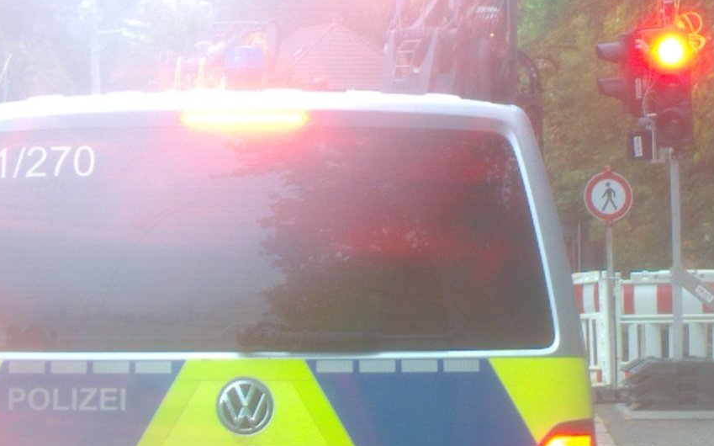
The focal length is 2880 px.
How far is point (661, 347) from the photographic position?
2646cm

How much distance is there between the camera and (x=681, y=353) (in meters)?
24.5

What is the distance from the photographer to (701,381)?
24.2 metres

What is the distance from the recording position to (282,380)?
6978mm

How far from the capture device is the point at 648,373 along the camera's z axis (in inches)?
892

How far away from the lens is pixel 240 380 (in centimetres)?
697

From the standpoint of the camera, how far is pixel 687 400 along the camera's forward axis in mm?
22217

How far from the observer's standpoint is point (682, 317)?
24.4 m
